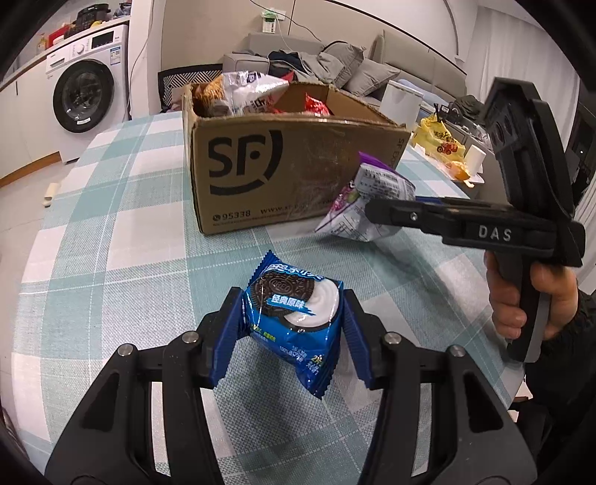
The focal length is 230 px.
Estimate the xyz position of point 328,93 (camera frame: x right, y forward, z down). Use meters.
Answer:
(0.063, 0.340, -0.242)

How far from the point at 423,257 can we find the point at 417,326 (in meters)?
0.098

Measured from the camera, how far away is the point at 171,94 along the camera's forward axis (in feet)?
6.012

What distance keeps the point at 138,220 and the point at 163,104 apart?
243.5 cm

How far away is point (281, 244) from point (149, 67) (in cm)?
191.7

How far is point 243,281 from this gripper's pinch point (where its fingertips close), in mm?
85

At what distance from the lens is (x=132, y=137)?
1.268 feet

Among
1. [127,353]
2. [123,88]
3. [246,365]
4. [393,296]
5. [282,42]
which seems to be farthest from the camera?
[282,42]

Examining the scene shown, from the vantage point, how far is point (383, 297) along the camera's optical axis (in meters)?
0.201

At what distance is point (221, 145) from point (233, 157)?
1.6 centimetres

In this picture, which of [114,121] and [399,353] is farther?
[114,121]

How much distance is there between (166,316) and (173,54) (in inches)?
105.59

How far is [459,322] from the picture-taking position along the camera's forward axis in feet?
0.611

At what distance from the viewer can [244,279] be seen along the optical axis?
204mm

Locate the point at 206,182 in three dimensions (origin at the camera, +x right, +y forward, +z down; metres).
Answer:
(-0.073, 0.184, -0.044)

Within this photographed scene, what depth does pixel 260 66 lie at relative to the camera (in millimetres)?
1240

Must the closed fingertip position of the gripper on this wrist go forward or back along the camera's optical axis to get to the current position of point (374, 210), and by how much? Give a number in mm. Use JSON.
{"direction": "forward", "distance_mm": 54}

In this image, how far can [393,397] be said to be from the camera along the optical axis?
0.156ft

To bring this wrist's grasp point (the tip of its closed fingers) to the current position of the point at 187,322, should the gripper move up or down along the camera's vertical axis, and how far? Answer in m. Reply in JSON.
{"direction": "down", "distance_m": 0.037}

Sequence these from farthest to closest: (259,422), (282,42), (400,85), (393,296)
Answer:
1. (282,42)
2. (400,85)
3. (393,296)
4. (259,422)

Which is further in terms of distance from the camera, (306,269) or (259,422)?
(306,269)

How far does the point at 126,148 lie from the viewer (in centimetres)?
35.1

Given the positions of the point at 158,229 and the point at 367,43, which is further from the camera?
the point at 367,43

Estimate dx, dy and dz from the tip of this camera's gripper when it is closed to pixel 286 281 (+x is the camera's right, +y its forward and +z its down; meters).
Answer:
(-0.002, -0.013, -0.010)

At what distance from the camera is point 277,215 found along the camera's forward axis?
0.251 metres

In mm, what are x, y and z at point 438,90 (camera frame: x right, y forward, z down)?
(2314, 2515, -2243)

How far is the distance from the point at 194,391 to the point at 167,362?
0.050ft
